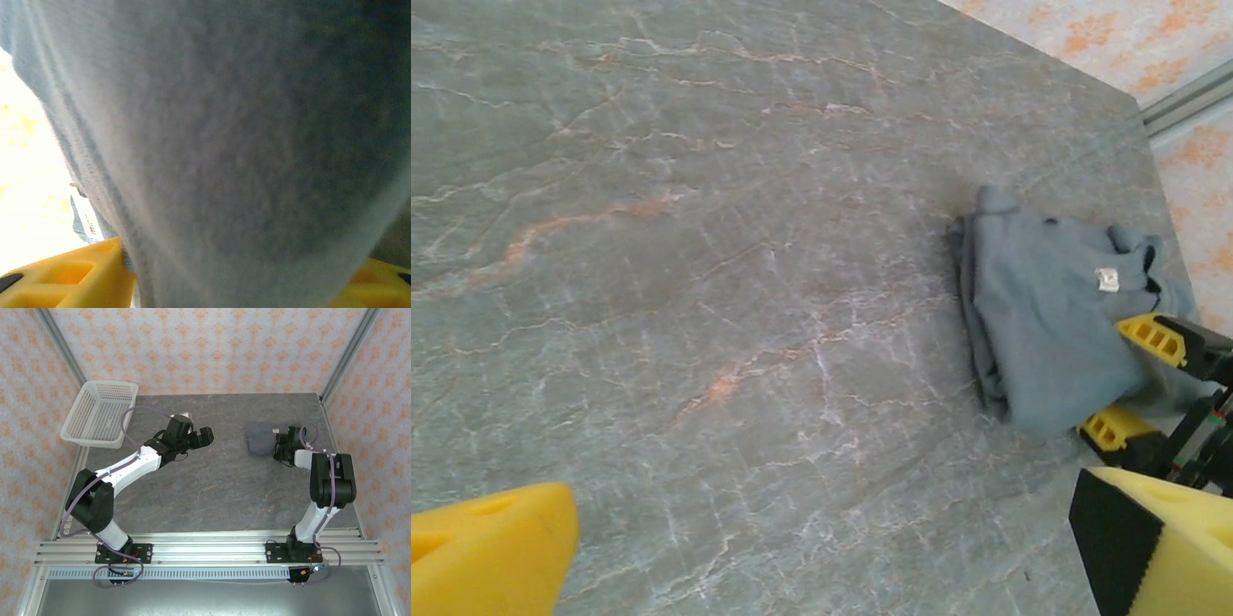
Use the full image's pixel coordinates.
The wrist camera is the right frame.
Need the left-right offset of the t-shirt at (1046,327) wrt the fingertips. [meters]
0.153 m right, approximately.
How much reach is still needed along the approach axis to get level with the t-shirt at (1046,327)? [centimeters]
Approximately 23.8 cm.
